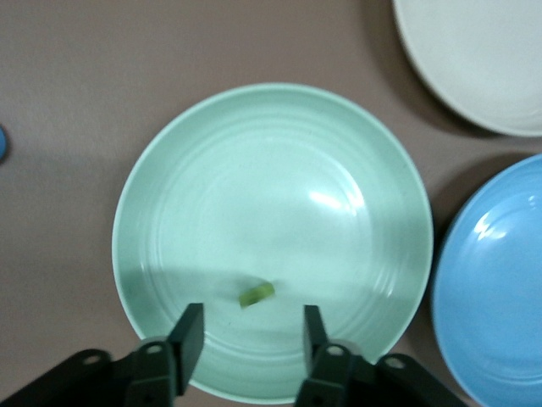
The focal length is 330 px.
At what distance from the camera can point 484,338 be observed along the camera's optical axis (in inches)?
9.99

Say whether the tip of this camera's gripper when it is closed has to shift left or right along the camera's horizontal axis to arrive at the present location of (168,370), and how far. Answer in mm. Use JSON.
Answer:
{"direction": "left", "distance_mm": 22}

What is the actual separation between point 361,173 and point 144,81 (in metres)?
0.154

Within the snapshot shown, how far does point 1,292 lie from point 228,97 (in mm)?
188

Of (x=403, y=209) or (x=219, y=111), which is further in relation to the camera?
(x=403, y=209)

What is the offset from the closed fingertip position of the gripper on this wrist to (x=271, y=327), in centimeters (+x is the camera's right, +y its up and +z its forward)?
(0.9, -2.1, 6.2)

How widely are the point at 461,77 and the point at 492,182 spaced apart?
0.079 meters

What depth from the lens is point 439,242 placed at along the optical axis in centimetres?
24.6

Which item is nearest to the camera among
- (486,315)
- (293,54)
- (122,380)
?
(122,380)

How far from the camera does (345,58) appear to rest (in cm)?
22.4

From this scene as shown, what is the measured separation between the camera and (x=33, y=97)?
0.200m

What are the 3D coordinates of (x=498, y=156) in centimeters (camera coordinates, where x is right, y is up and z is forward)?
(17.0, 3.8, 24.6)

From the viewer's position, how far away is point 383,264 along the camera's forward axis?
0.231m

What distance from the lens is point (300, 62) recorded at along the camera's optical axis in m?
0.220

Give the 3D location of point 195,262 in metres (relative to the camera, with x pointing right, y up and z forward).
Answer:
(-0.052, -0.036, 0.216)

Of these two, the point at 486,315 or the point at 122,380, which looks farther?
the point at 486,315

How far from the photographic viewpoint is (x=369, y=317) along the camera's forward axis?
230mm

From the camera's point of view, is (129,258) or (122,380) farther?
(129,258)

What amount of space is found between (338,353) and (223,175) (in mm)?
135

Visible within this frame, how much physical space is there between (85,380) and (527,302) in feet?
0.991

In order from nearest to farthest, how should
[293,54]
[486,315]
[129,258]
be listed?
[129,258] < [293,54] < [486,315]

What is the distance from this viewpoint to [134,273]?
198 mm

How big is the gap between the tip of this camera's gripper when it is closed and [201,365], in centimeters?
6.9

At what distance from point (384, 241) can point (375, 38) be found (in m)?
0.141

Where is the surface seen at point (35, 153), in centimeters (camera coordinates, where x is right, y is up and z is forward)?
(-14.8, 3.4, 20.2)

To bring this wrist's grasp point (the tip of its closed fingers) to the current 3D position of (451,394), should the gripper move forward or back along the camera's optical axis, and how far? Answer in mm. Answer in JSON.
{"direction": "back", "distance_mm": 71}

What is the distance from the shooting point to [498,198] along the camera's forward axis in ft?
0.794
